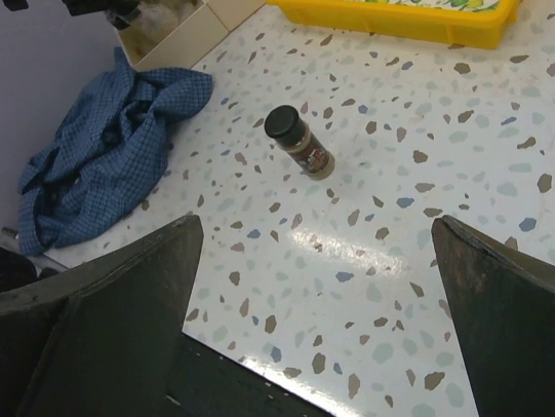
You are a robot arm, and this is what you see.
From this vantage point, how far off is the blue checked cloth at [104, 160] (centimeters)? I'd say 60.8 cm.
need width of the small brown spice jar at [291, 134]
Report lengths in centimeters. 3.4 cm, roughly.
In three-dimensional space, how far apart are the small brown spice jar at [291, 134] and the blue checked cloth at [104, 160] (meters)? I get 0.354 m.
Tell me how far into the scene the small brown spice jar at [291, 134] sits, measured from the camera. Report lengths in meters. That's 0.417 m.
